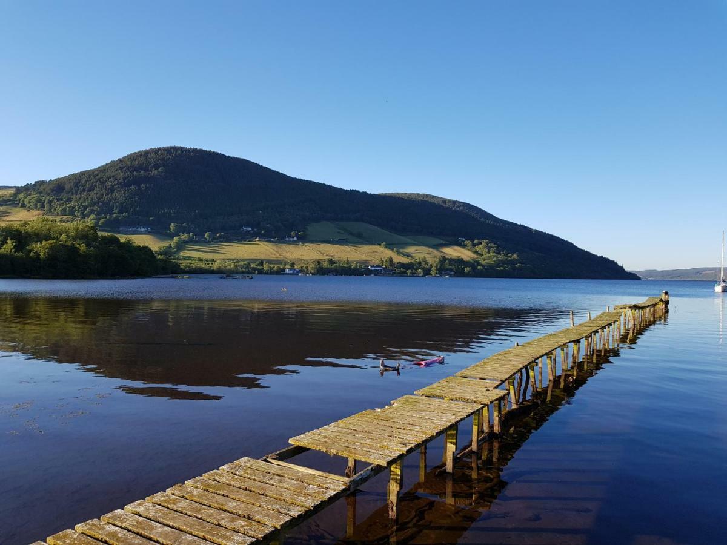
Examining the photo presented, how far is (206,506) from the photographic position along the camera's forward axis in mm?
7867

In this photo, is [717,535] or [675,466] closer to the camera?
[717,535]

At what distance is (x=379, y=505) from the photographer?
460 inches

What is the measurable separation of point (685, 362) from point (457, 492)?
2767 cm

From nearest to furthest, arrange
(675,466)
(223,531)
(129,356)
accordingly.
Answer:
(223,531), (675,466), (129,356)

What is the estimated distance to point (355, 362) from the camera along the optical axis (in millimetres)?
29859

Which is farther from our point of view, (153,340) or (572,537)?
(153,340)

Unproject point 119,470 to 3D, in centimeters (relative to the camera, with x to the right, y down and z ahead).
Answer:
(-621, 503, 1295)

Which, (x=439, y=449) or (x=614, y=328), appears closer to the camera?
(x=439, y=449)

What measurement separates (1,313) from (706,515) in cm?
5669

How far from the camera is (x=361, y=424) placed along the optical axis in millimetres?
12367

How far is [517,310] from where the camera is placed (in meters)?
75.4

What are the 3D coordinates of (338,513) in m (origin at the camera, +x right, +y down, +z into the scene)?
(-0.55, 5.36, 11.34)

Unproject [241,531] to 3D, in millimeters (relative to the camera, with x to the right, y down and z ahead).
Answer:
(-1710, 3637, 7137)

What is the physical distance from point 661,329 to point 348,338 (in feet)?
118

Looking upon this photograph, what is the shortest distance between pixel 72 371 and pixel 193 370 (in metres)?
5.62

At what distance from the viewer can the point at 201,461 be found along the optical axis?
13.7m

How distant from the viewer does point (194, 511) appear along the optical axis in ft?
25.2

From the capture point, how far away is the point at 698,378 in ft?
91.1

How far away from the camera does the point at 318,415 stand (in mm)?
18594

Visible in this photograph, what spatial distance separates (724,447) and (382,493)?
1175 centimetres

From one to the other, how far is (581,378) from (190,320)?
119ft

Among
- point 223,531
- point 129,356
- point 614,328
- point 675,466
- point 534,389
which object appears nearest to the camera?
point 223,531
